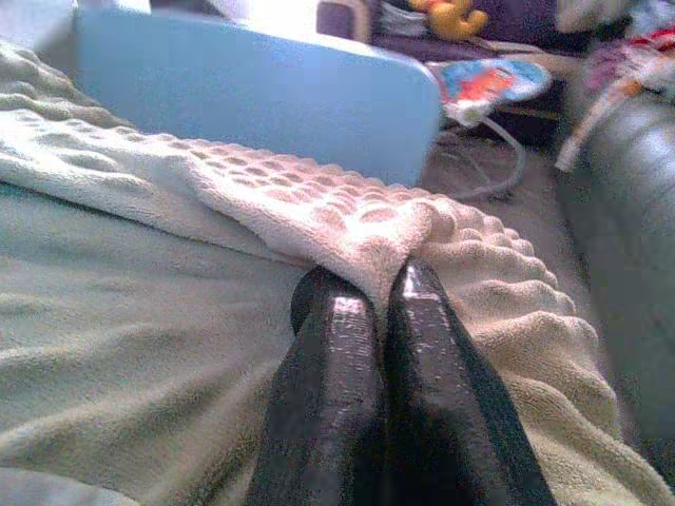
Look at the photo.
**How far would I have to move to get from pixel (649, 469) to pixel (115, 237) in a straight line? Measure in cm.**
They're about 12.9 centimeters apart.

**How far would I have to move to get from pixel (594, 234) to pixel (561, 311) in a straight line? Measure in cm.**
They're about 97.4 centimeters apart.

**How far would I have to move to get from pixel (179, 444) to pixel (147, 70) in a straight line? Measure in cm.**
They're about 32.1 centimeters apart.

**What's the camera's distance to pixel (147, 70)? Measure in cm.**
Around 32.1 centimeters.

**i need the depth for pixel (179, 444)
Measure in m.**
0.072 meters or so.

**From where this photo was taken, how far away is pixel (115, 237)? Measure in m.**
Estimated at 0.108 meters.

